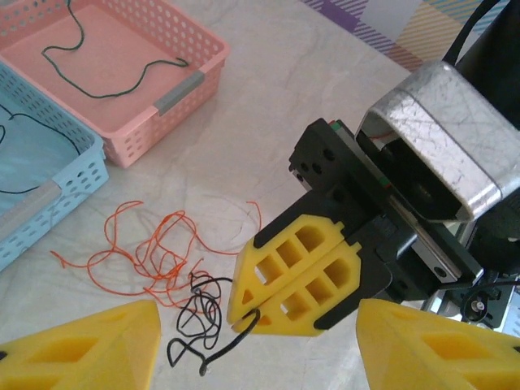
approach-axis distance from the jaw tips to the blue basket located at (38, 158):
12 inches
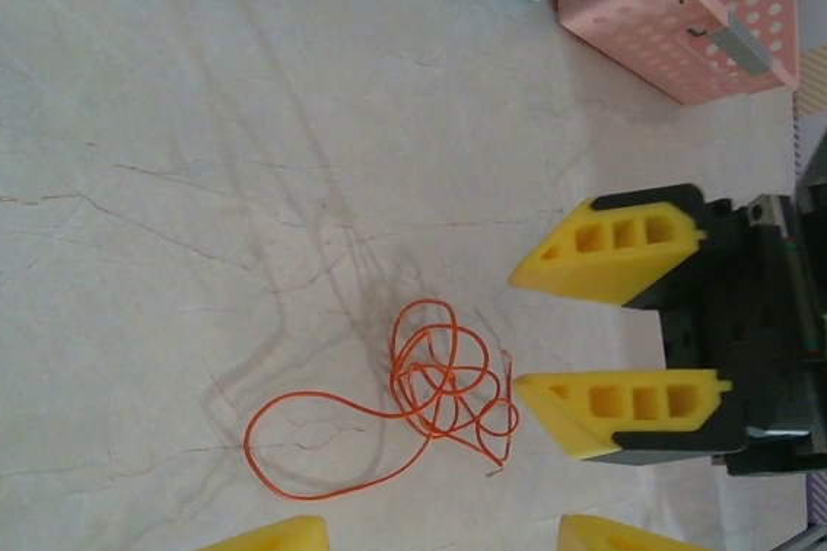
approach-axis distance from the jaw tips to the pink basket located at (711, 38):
13 inches
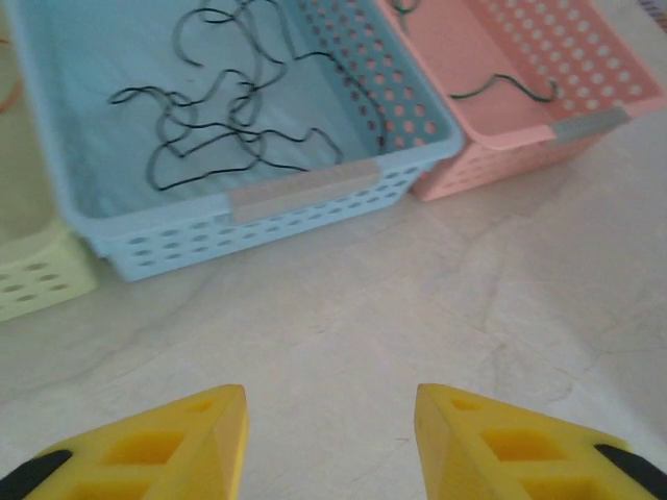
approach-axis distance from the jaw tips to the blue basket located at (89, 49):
10 inches
